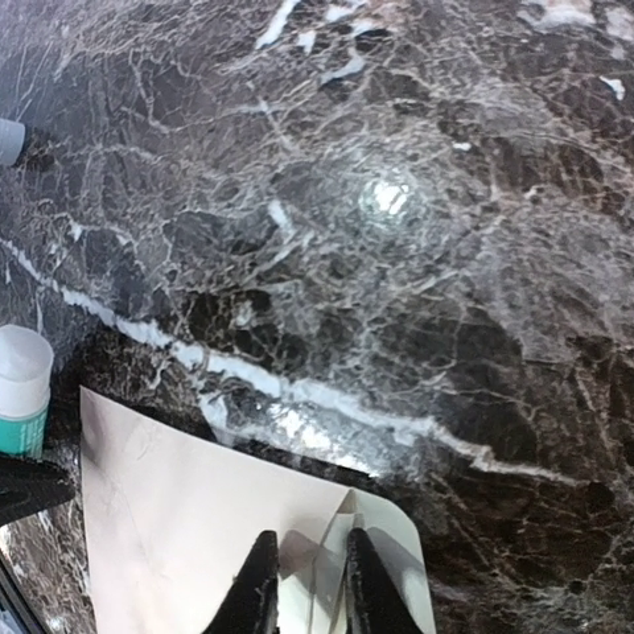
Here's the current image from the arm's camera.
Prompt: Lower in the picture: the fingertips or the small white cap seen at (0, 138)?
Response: the fingertips

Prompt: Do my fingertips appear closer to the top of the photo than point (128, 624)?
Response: yes

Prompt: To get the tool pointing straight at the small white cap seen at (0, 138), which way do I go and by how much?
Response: left by 15.6 centimetres; up by 9.2 centimetres

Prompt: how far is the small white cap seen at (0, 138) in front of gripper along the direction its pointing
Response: 13.7 centimetres

